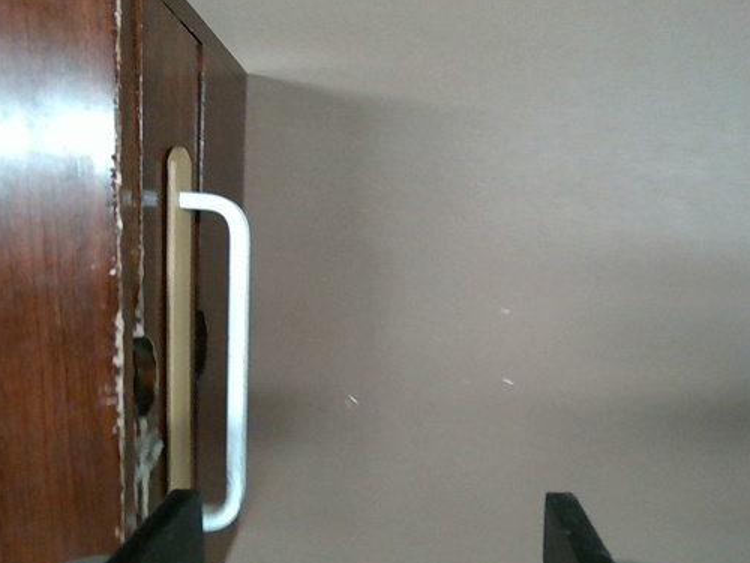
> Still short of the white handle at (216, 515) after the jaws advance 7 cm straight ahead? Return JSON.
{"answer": true}
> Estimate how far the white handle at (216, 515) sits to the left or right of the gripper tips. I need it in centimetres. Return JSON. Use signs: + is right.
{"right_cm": -8.3}
